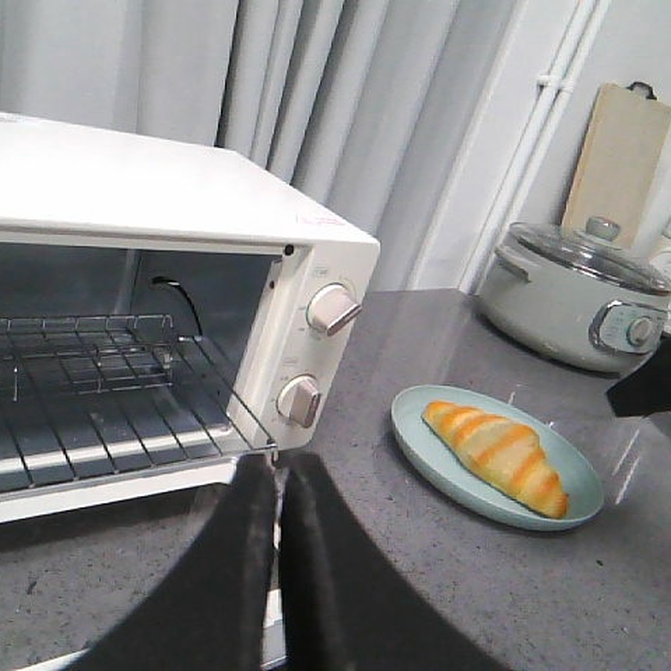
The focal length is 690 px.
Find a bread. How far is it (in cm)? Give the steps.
Position in the image: (498, 448)
Edges: (428, 404), (563, 489)
Size in pixels = sqrt((563 - 428)^2 + (489 - 404)^2) = 160 px
Physical size: about 13.9 cm
Depth = focal length * physical size / size in pixels = 690 * 13.9 / 160 = 59.9 cm
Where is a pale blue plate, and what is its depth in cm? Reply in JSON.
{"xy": [424, 448], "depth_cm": 62.9}
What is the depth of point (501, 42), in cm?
97.5
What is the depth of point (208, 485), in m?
0.513
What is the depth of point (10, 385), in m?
0.516
